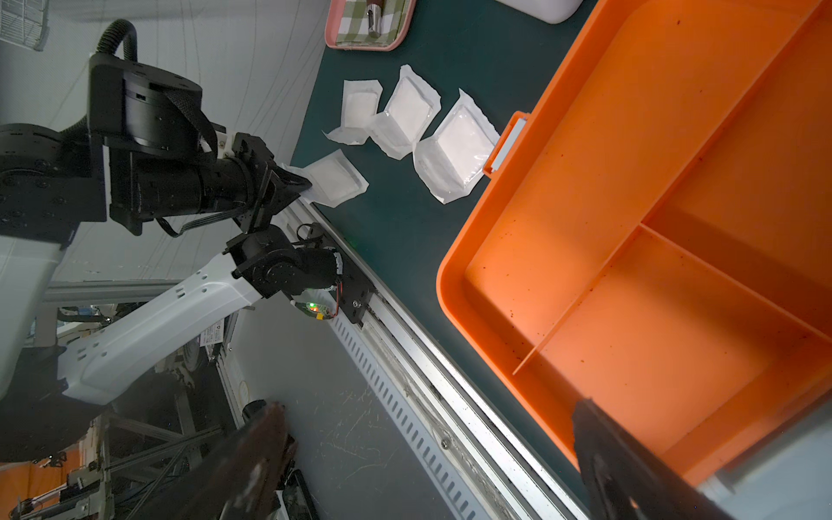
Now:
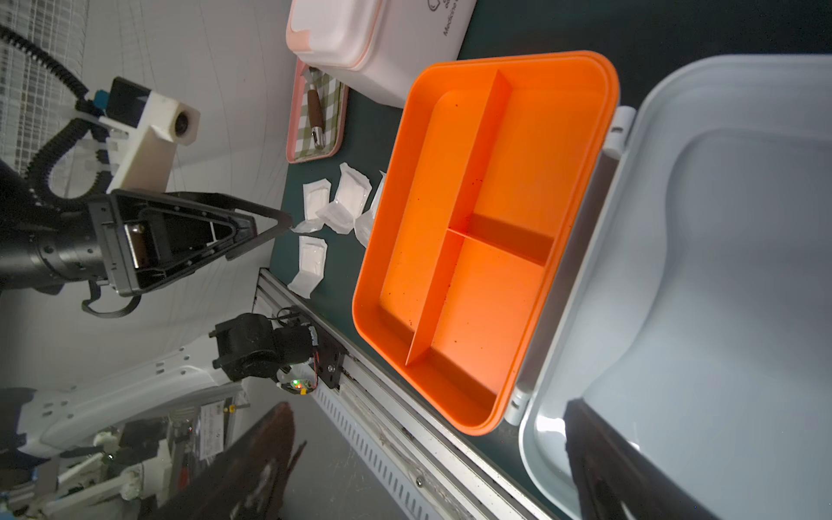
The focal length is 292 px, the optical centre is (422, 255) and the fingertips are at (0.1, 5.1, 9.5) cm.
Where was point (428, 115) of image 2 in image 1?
[616, 30]
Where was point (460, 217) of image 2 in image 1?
[656, 208]
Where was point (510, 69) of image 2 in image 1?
out of view
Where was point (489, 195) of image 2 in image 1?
[708, 185]
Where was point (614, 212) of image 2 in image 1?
out of view
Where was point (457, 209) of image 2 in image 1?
[663, 198]
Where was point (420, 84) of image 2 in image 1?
out of view
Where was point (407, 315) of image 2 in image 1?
[507, 303]
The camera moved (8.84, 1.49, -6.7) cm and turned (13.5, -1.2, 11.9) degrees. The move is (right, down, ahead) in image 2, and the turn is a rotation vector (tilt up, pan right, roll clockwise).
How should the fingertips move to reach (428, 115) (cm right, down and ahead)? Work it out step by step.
Match in image 1: (616, 30)
Lens distortion: small
Without the rotation = (616, 30) rotated by (-13.5, 1.2, -11.9) degrees = (558, 93)
Shift in x = 558 − 428 = 130 px
Pixels from centre = 558 − 422 = 136 px
Depth = (focal length × move right − pixels from centre × move ahead) / shift = (292 × 8.84 − 136 × (-6.7)) / 130 = (2581.28 − (-911.2)) / 130 = 3492.48 / 130 = 26.9 cm
Right of the camera ≈ 0.6 cm
Down from the camera ≈ -11.9 cm
Offset = (right, down, depth) − fingertips = (0.6, -11.9, 26.9) − (0.1, 5.1, 9.5) = (0.5, -17.0, 17.4) cm
Would closing now pinch that exact spot? no
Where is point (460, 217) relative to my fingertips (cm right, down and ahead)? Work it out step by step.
Match in image 1: (656, 208)
Lens distortion: small
Without the rotation = (656, 208) rotated by (-13.5, 1.2, -11.9) degrees = (652, 229)
Shift in x = 652 − 460 = 192 px
Pixels from centre = 652 − 422 = 230 px
Depth = (focal length × move right − pixels from centre × move ahead) / shift = (292 × 8.84 − 230 × (-6.7)) / 192 = (2581.28 − (-1541)) / 192 = 4122.28 / 192 = 21.5 cm
Right of the camera ≈ 2.8 cm
Down from the camera ≈ -2.6 cm
Offset = (right, down, depth) − fingertips = (2.8, -2.6, 21.5) − (0.1, 5.1, 9.5) = (2.7, -7.7, 12.0) cm
Would closing now pinch that exact spot? no
